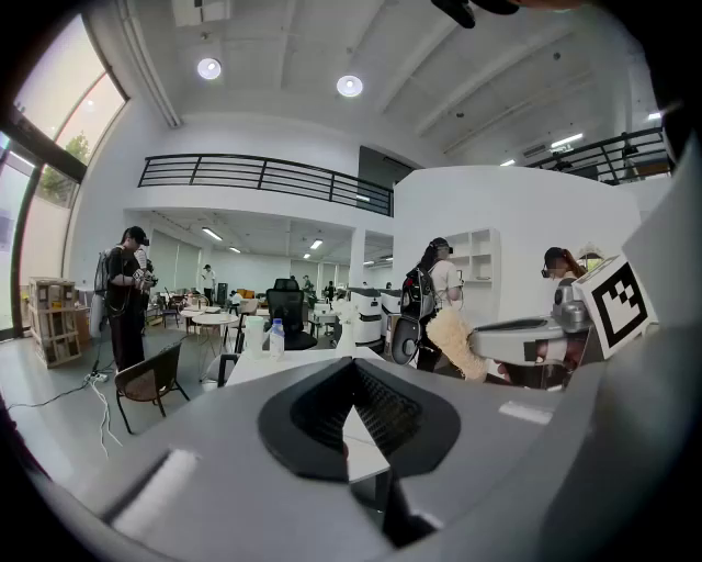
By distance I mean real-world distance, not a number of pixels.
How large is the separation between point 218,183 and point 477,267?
15.092ft

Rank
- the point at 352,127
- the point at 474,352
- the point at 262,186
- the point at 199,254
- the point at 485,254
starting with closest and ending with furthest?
1. the point at 474,352
2. the point at 485,254
3. the point at 262,186
4. the point at 352,127
5. the point at 199,254

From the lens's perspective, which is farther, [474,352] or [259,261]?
[259,261]

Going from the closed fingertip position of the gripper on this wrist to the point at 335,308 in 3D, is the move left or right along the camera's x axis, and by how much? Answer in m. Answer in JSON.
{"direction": "left", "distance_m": 0.071}

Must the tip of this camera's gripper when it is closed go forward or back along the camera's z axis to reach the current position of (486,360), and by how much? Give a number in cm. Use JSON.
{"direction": "forward", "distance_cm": 3.7}

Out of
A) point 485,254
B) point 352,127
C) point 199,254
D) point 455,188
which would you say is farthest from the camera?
point 199,254

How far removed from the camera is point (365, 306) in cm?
248.2

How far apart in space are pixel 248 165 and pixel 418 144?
4.55 meters

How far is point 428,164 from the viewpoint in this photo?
3.99 meters

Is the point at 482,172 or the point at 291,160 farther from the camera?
the point at 291,160

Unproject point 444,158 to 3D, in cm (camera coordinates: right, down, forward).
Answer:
(301.7, -375.5, 412.1)

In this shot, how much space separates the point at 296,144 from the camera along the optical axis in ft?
10.02

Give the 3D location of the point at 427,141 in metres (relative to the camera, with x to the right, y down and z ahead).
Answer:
(2.419, -4.233, 3.975)

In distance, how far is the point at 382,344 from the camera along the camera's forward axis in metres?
2.60

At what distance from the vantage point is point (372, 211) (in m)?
3.69

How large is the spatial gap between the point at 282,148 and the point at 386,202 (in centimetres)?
274.6

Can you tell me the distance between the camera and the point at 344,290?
272.1cm

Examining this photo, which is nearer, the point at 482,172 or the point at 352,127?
the point at 482,172

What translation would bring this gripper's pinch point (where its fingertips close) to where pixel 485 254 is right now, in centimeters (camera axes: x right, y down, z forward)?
(168.0, -34.3, 159.1)

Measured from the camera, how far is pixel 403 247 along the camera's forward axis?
3363 mm

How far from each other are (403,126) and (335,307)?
5655 mm

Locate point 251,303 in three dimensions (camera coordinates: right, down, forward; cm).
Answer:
(-154.3, 41.4, 238.7)

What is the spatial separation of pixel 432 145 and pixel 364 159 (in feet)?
7.89

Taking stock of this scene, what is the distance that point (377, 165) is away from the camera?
4078 millimetres

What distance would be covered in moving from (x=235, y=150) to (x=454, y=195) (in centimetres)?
425.2

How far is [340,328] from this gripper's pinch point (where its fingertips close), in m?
2.69

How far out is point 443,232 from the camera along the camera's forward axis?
2.39 meters
